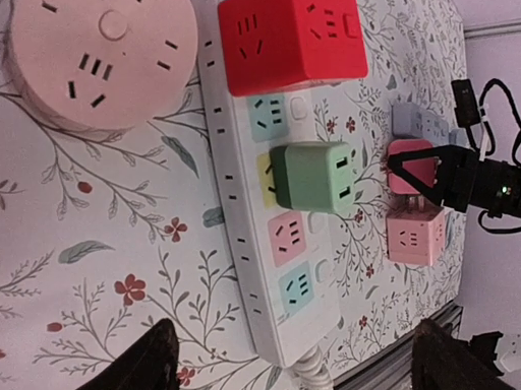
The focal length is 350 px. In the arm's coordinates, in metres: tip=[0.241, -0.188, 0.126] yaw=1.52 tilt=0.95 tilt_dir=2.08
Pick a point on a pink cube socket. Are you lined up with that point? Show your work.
Pink cube socket: pixel (414, 233)
Spot straight below the gripper: (124, 258)
Offset right in the picture ≈ 0.313 m
Offset up in the picture ≈ -0.025 m, ignoring height (the point only appears above the landing spot because of the viewpoint)
Picture right, in the arm's axes = (cos(yaw), sin(yaw)) = (cos(1.52), sin(1.52)) = (0.051, 0.999)
Picture up, in the arm's axes = (-sin(yaw), cos(yaw)) = (-0.999, 0.051)
Move = offset right · picture right + offset up · picture up = 0.313 · (0.051, 0.999) + (-0.025) · (-0.999, 0.051) = (0.041, 0.311) m
New position = tip + move = (0.241, -0.188) + (0.041, 0.311) = (0.282, 0.123) m
Distance to move = √(0.041² + 0.311²) = 0.314 m
Lined up (within 0.02 m)? 0.314 ≥ 0.02, so no
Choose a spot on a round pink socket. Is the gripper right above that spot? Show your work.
Round pink socket: pixel (105, 24)
Spot straight below the gripper: (124, 258)
Offset right in the picture ≈ -0.025 m
Offset up in the picture ≈ 0.118 m
Picture right, in the arm's axes = (cos(yaw), sin(yaw)) = (cos(1.52), sin(1.52)) = (0.051, 0.999)
Picture up, in the arm's axes = (-sin(yaw), cos(yaw)) = (-0.999, 0.051)
Move = offset right · picture right + offset up · picture up = -0.025 · (0.051, 0.999) + 0.118 · (-0.999, 0.051) = (-0.119, -0.019) m
New position = tip + move = (0.241, -0.188) + (-0.119, -0.019) = (0.122, -0.207) m
Distance to move = √((-0.119)² + (-0.019)²) = 0.121 m
Lined up (within 0.02 m)? 0.121 ≥ 0.02, so no
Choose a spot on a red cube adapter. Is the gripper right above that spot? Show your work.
Red cube adapter: pixel (292, 36)
Spot straight below the gripper: (124, 258)
Offset right in the picture ≈ 0.045 m
Offset up in the picture ≈ 0.113 m
Picture right, in the arm's axes = (cos(yaw), sin(yaw)) = (cos(1.52), sin(1.52)) = (0.051, 0.999)
Picture up, in the arm's axes = (-sin(yaw), cos(yaw)) = (-0.999, 0.051)
Move = offset right · picture right + offset up · picture up = 0.045 · (0.051, 0.999) + 0.113 · (-0.999, 0.051) = (-0.111, 0.051) m
New position = tip + move = (0.241, -0.188) + (-0.111, 0.051) = (0.130, -0.137) m
Distance to move = √((-0.111)² + 0.051²) = 0.122 m
Lined up (within 0.02 m)? 0.122 ≥ 0.02, so no
